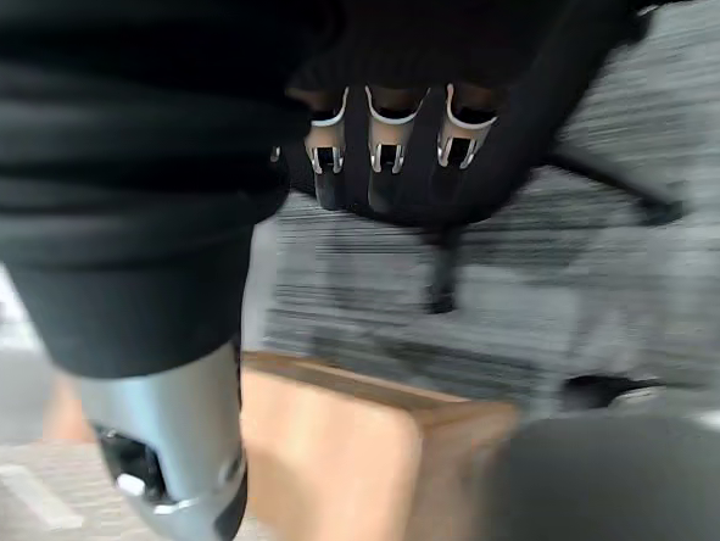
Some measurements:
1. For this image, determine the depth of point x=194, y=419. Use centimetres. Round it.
Its depth is about 7 cm.
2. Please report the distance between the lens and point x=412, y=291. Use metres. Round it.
Somewhere near 0.79 m.
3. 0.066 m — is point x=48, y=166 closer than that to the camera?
Yes.
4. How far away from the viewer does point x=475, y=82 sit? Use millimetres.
Somewhere near 81 mm.
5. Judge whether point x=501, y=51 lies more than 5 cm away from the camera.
Yes.
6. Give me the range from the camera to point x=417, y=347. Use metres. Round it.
Point x=417, y=347 sits about 0.75 m away.
